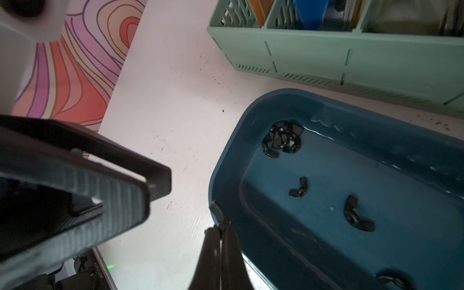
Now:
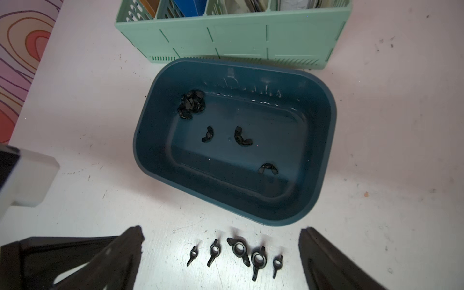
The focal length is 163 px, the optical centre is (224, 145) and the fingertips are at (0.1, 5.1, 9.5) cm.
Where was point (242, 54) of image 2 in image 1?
[388, 88]
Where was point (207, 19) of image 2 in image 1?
[358, 38]
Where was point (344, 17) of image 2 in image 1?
out of view
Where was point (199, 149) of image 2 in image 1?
[283, 202]
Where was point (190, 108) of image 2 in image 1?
[280, 146]
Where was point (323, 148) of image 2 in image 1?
out of view
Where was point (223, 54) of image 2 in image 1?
[352, 82]
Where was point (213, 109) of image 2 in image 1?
[313, 154]
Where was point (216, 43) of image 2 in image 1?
[350, 68]
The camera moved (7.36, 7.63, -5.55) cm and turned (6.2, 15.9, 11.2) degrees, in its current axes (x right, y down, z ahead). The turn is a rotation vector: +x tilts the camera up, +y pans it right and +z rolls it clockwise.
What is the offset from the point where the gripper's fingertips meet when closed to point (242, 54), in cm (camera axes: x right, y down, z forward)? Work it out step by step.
Match in image 1: (388, 88)
Lens distortion: small
With the camera's turn undone = (388, 88) rotated by (-6.2, -15.9, -11.2) degrees = (303, 95)
Shift in x = 303 - 242 = 61 px
Pixels from centre = 303 - 224 = 79 px
Depth = (focal length * move right - pixels from centre * move ahead) / shift = (163 * 7.36 - 79 * (-5.55)) / 61 = (1199.68 - (-438.45)) / 61 = 1638.13 / 61 = 26.9 cm
Right of the camera: about 3.0 cm
Down from the camera: about -14.0 cm
Offset = (right, down, depth) - fingertips = (3.0, -14.0, 26.9) - (0.1, 5.1, 9.5) = (2.9, -19.1, 17.4) cm
Between the fingers? no
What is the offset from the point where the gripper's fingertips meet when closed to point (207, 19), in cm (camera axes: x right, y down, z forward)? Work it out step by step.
Match in image 1: (358, 38)
Lens distortion: small
With the camera's turn undone = (358, 38) rotated by (-6.2, -15.9, -11.2) degrees = (274, 59)
Shift in x = 274 - 207 = 67 px
Pixels from centre = 274 - 224 = 50 px
Depth = (focal length * move right - pixels from centre * move ahead) / shift = (163 * 7.36 - 50 * (-5.55)) / 67 = (1199.68 - (-277.5)) / 67 = 1477.18 / 67 = 22.0 cm
Right of the camera: about -2.2 cm
Down from the camera: about -15.9 cm
Offset = (right, down, depth) - fingertips = (-2.2, -15.9, 22.0) - (0.1, 5.1, 9.5) = (-2.3, -21.0, 12.5) cm
Between the fingers? no
